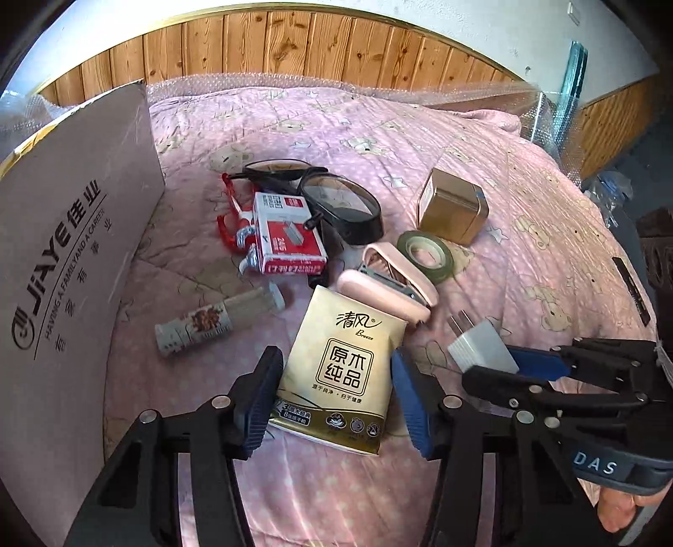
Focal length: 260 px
Of the two, the black sunglasses at (341, 202) and the small tube at (215, 324), the one nearest the camera is the small tube.
From the lens, the gold tin at (452, 211) is about 19.1 centimetres away.
The difference in camera distance, the red staple box at (286, 240) minus the gold tissue pack at (341, 362), is 3.4 centimetres.
Comparing the pink stapler at (391, 286) with the green tape roll at (427, 255), the object at greater depth is the green tape roll.
For the point at (393, 191) versus the charger at (480, 349), closer to the camera is the charger at (480, 349).
In camera coordinates, the point at (270, 340) has a depth of 14.2 centimetres.
The point at (374, 203) is at a depth of 18.2 centimetres.
Of the two, the point at (512, 224) and the point at (457, 172), the one nearest the camera is the point at (512, 224).
